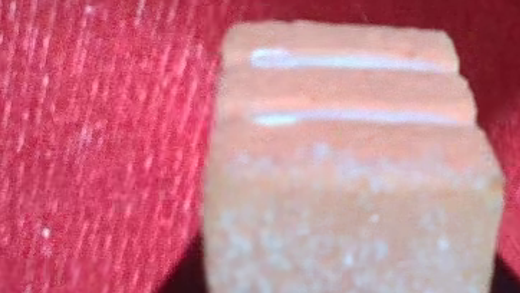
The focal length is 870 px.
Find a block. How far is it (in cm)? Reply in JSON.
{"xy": [355, 180], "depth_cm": 7.7}
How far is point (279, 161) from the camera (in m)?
0.078
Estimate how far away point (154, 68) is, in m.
0.138
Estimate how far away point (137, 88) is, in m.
0.140
